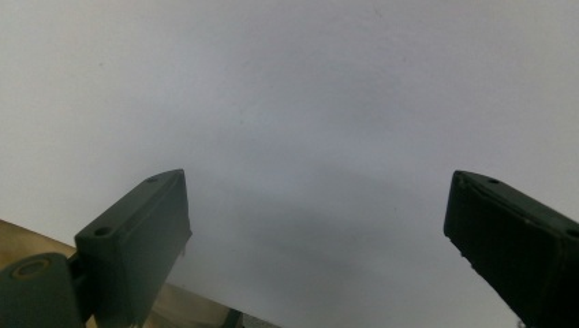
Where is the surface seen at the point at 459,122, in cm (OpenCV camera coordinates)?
(9.4, -2.3, 16.3)

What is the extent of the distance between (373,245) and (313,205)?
0.044 meters

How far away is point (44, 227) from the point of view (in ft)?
0.556

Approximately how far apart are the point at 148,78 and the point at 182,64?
0.020 m

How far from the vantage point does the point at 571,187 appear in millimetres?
171

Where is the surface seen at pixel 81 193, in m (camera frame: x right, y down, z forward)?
(-0.117, 0.017, 0.166)

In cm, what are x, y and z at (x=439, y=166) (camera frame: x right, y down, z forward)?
(8.5, 0.1, 16.7)

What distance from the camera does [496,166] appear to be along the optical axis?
6.60 inches

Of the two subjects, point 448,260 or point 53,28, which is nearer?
point 53,28

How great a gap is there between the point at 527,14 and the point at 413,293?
16.6 centimetres

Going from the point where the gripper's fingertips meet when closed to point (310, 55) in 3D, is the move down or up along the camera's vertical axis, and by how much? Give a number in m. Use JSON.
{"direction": "up", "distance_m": 0.063}

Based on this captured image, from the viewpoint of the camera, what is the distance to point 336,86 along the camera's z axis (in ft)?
0.520

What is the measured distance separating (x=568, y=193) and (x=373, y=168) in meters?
0.116

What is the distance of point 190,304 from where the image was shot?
0.180 m

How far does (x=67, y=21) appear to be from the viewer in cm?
15.0

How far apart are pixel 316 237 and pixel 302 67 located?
3.76 inches

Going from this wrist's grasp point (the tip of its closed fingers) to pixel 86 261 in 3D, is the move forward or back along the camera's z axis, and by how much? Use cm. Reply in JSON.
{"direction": "back", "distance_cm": 5.3}

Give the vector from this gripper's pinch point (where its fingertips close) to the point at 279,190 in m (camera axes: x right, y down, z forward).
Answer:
(-0.014, 0.009, 0.056)

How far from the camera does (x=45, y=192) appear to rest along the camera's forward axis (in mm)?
166

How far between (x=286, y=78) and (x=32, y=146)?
0.144 metres

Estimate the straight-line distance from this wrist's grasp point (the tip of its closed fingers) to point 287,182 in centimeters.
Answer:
5.6

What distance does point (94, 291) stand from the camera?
6.1 centimetres

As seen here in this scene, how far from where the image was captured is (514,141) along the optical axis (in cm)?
16.5

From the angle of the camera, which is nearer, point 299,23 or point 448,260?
point 299,23
